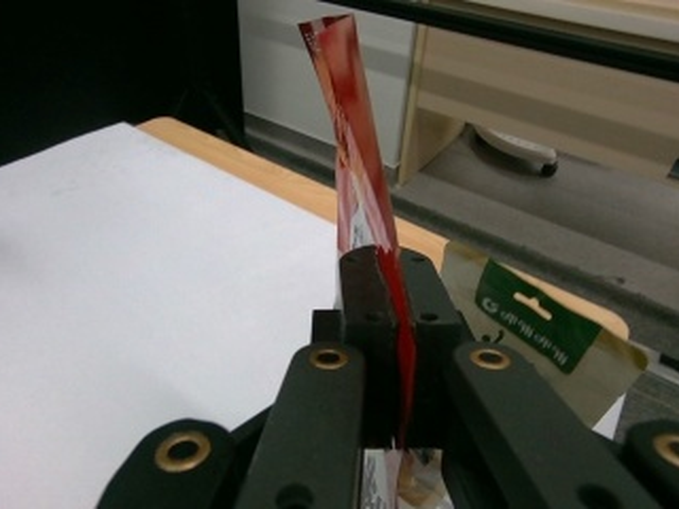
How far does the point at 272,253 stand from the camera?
0.53 meters

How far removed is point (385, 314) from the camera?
8.1 centimetres

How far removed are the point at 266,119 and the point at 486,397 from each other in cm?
201.9

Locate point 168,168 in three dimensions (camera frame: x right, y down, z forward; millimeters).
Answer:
(-246, -124, 663)

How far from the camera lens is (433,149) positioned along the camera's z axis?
1.89 metres

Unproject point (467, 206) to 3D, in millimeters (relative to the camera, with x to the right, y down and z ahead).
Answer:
(472, -176, 1692)

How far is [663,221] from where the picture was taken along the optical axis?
1667 millimetres

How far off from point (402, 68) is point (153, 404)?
1.39 metres

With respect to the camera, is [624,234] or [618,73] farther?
[624,234]

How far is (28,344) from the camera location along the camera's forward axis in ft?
1.39

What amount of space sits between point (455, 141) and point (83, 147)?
5.529 feet

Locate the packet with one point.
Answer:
(359,160)

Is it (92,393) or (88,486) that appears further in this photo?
(92,393)

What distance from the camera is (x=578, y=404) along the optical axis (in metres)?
0.28

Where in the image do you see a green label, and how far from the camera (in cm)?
[533,321], 27.9 cm

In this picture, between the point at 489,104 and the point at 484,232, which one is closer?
the point at 489,104

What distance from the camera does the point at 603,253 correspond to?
151.8cm

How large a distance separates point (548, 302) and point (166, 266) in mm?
398

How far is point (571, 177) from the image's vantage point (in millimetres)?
1871
